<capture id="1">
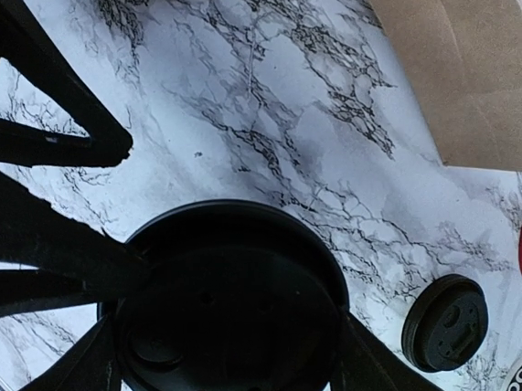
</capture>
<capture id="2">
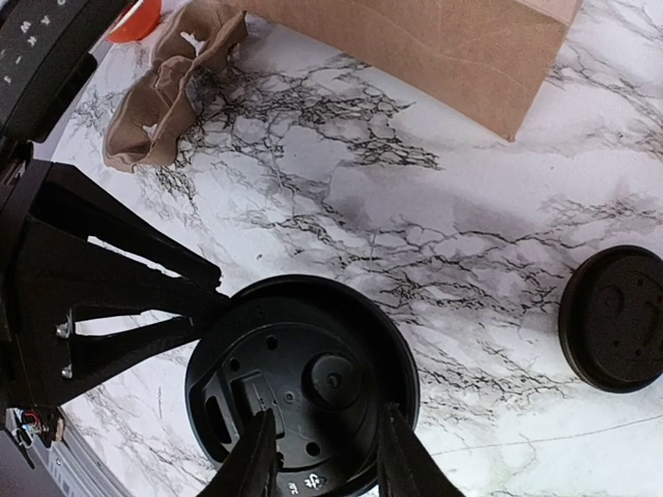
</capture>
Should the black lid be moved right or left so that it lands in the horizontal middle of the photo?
Left

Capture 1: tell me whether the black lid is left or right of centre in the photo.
Right

